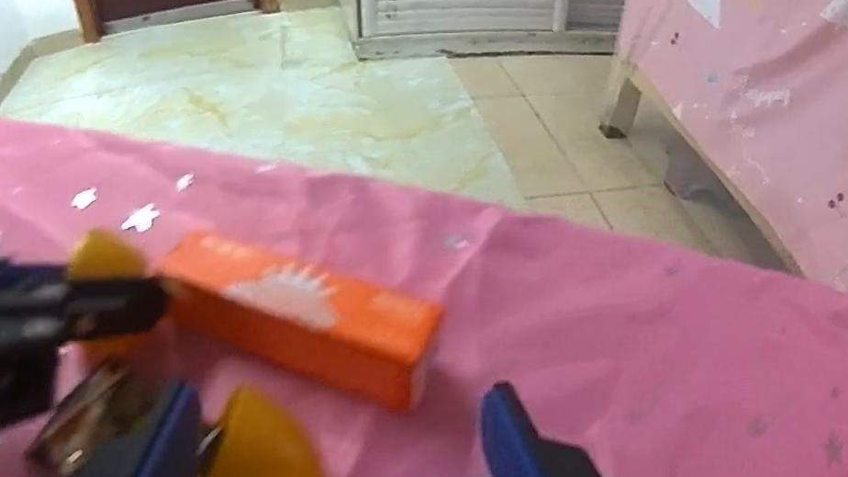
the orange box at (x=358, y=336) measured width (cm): 3
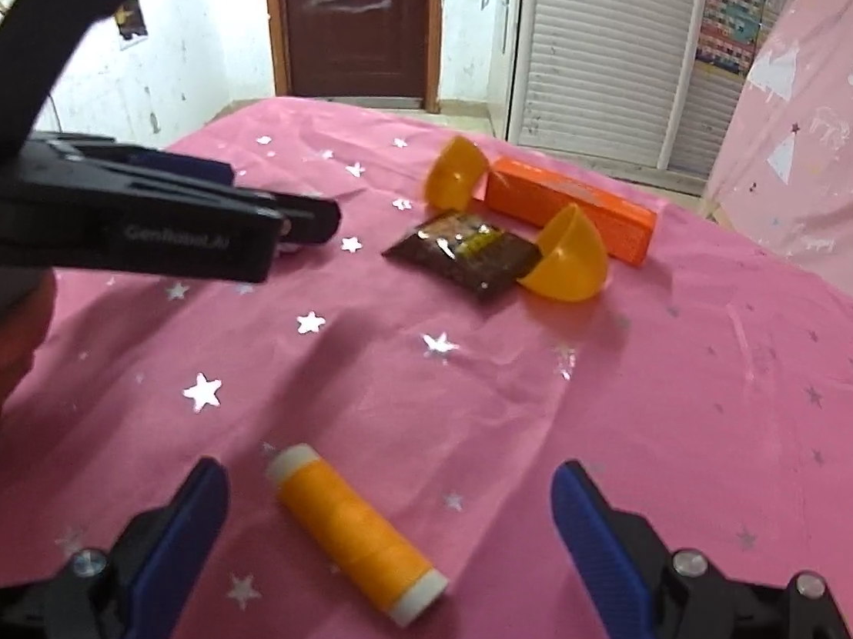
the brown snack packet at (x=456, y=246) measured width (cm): 5
